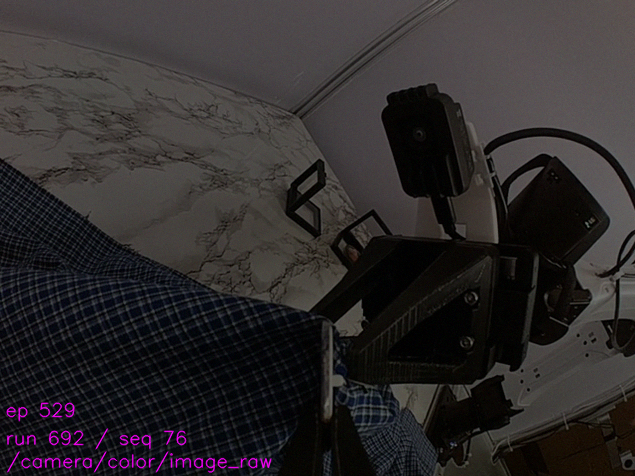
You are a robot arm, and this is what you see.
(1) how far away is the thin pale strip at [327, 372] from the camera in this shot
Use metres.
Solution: 0.088 m.
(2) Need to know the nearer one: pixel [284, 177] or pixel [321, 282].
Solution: Pixel [321, 282].
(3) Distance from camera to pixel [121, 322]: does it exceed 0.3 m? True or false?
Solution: False.
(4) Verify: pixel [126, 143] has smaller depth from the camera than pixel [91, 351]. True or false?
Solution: False.
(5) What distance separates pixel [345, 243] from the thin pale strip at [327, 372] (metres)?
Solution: 0.524 m.
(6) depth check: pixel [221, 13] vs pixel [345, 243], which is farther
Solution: Pixel [345, 243].
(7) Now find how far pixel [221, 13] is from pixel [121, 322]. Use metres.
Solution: 0.533 m.
